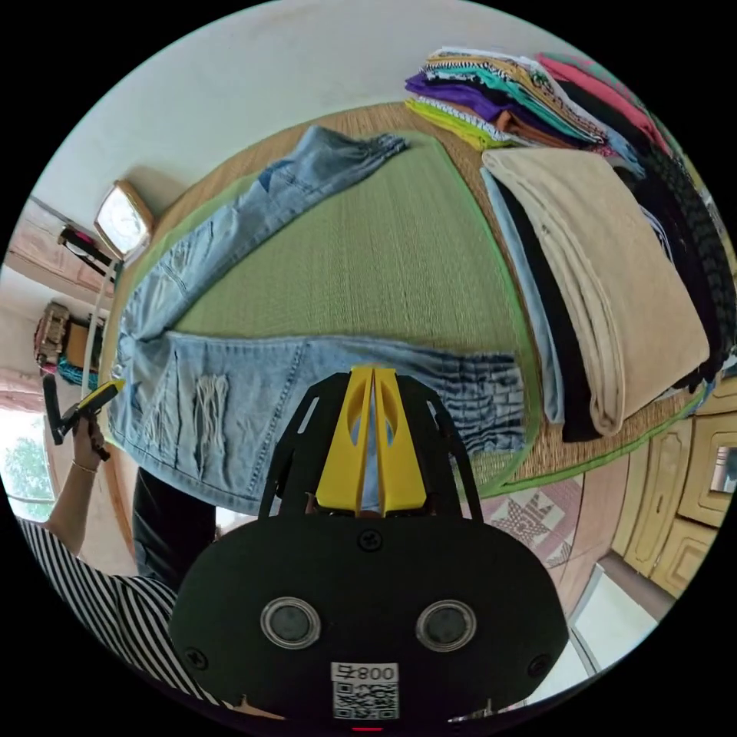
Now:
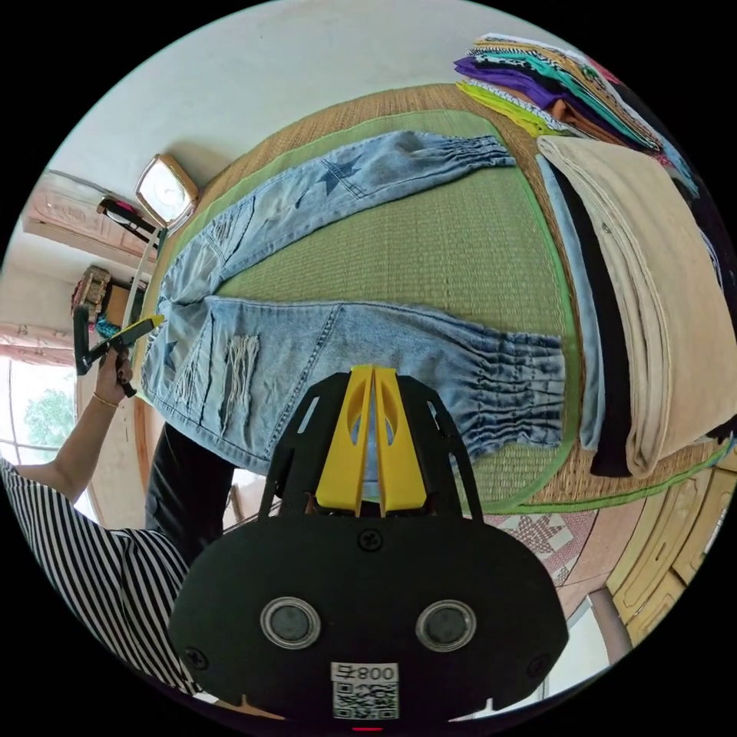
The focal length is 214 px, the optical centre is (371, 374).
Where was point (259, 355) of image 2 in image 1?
[229, 394]
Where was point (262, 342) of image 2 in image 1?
[231, 382]
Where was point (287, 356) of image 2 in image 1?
[258, 394]
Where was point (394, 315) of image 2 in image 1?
[357, 348]
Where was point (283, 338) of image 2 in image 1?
[252, 377]
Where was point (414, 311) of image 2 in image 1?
[376, 342]
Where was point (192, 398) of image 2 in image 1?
[163, 441]
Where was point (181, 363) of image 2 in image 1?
[148, 404]
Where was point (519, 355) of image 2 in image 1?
[479, 372]
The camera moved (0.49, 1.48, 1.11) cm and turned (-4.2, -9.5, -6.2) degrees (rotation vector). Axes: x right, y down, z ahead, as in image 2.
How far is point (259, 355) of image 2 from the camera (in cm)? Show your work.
In image 1: (229, 394)
Lens distortion: too large to triangulate
Depth by eye ≈ 27.0 cm
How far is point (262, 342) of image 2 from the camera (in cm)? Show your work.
In image 1: (231, 382)
Lens distortion: too large to triangulate
Depth by eye ≈ 27.1 cm
